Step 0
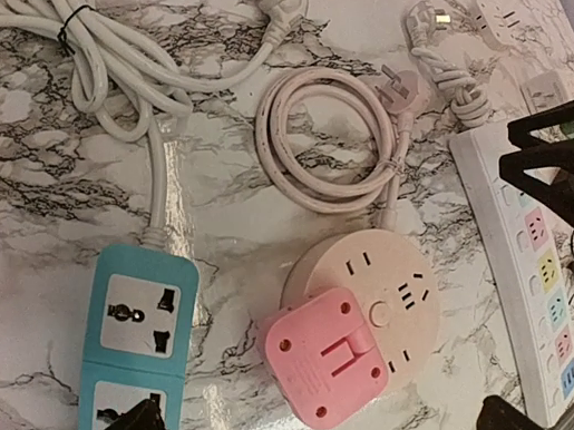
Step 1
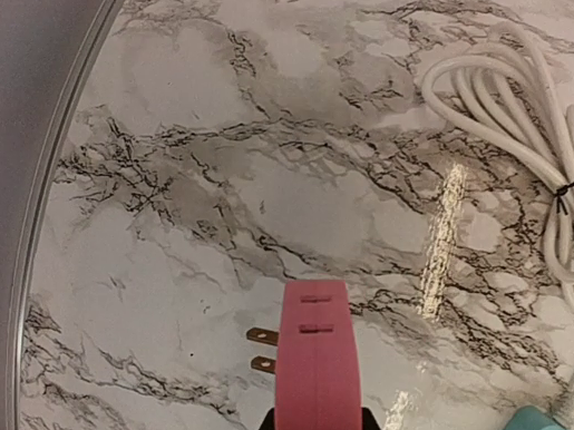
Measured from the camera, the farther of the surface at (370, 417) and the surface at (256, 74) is the surface at (256, 74).
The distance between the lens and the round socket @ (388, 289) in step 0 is 21.1 centimeters.
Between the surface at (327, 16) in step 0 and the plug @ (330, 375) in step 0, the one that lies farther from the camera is the surface at (327, 16) in step 0.
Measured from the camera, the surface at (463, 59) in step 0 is 32.8 centimeters away.
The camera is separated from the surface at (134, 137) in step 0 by 19.1 centimeters.
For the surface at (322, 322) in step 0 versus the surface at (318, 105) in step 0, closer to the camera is the surface at (322, 322) in step 0.
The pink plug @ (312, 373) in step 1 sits 6.7 centimeters from the camera.
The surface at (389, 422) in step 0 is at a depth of 22.8 centimeters.
